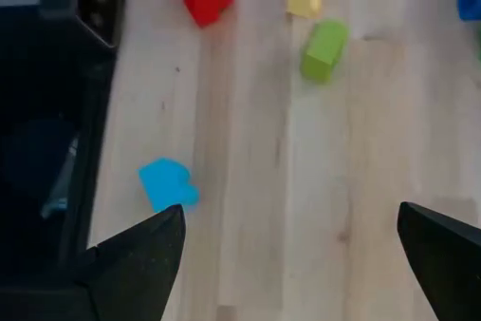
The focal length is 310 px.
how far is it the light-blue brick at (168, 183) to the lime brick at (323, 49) ~136 mm.
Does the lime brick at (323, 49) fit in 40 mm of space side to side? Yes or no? Yes.
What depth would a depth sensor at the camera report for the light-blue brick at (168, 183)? ~197 mm.
